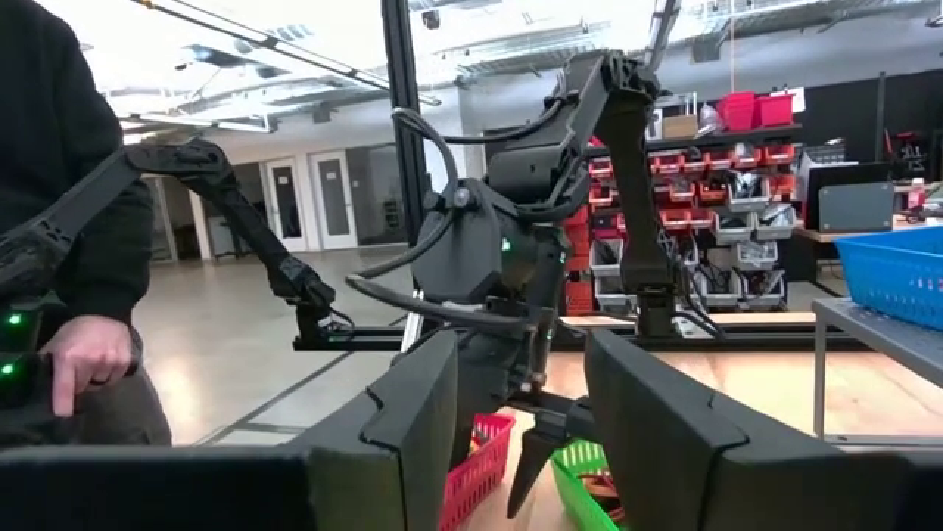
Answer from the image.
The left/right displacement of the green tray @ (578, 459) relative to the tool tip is 3 inches to the right.
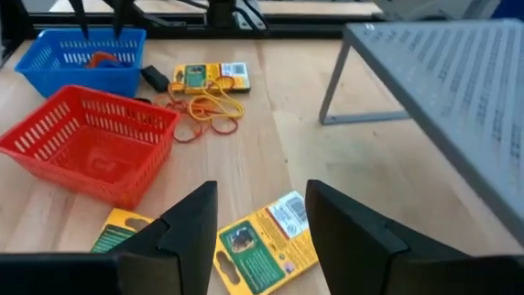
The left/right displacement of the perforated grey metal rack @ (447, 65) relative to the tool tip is 7 inches to the right.
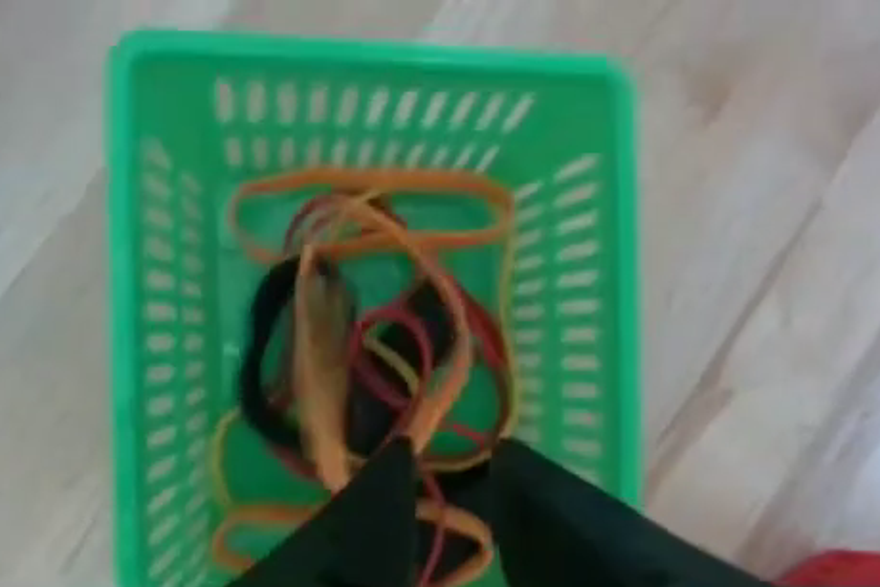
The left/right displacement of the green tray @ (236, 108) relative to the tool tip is 2 inches to the left.
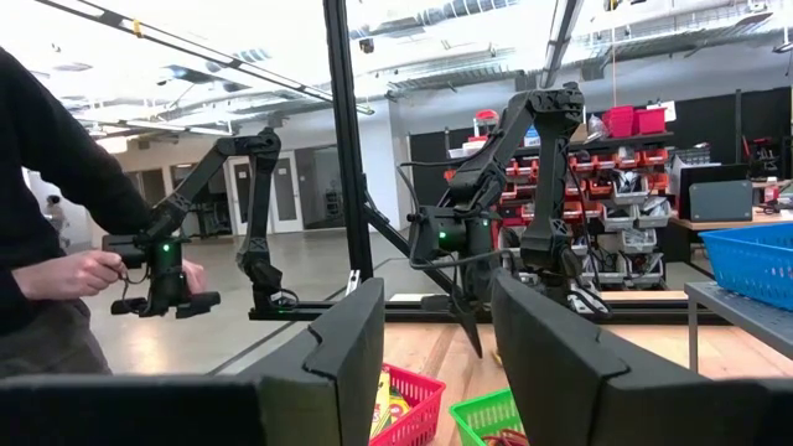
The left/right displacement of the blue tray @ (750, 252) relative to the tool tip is 12 inches to the right.
